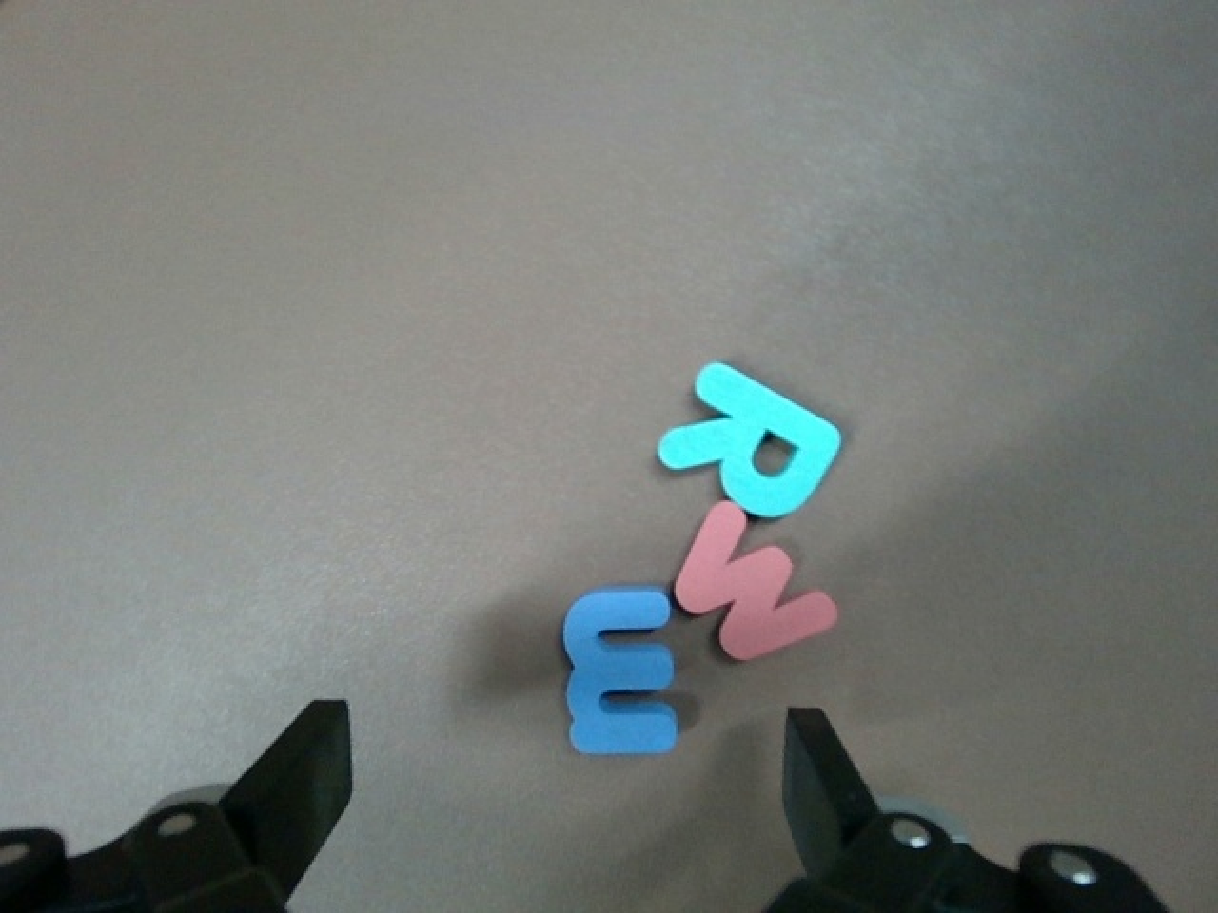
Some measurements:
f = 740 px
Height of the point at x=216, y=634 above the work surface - 0 centimetres.
